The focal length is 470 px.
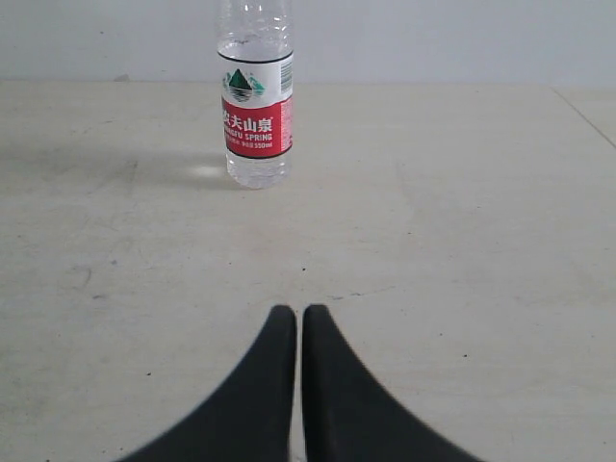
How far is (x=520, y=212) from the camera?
43.5 centimetres

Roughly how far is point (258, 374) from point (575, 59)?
0.716 metres

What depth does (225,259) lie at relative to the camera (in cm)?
37.9

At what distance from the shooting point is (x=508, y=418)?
277mm

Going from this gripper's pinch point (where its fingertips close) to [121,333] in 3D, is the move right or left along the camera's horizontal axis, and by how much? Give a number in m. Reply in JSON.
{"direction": "left", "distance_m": 0.123}

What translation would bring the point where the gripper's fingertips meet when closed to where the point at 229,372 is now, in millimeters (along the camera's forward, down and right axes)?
(177, 69, -48)

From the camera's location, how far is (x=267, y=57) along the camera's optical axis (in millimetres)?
384

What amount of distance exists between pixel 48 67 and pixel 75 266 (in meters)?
0.402

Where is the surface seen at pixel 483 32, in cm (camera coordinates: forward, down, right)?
(62.4, -23.3, 23.1)

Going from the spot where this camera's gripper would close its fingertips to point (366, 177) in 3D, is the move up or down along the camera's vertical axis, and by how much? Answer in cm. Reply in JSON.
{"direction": "up", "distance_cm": 6.5}

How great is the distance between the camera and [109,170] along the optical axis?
1.575 ft

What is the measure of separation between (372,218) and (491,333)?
0.143 m

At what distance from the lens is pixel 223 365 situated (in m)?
0.302

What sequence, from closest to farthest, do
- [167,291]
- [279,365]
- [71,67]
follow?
[279,365]
[167,291]
[71,67]

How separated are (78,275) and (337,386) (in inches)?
13.18

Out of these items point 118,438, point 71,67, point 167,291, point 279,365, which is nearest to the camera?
point 279,365

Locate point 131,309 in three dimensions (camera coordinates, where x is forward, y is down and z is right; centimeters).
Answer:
(33.7, 7.0, -12.4)

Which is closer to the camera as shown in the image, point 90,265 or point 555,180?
point 90,265

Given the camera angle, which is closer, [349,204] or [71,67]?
[349,204]

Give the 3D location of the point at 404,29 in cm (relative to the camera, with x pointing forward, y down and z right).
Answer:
(62.0, -23.6, 12.8)

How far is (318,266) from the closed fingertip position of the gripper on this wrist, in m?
0.256

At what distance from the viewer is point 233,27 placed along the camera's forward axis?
378mm

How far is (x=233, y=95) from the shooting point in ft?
1.317

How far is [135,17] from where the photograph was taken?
23.96 inches

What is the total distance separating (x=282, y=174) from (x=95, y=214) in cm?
17.1

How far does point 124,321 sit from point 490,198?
335 millimetres

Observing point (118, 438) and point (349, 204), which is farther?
point (349, 204)
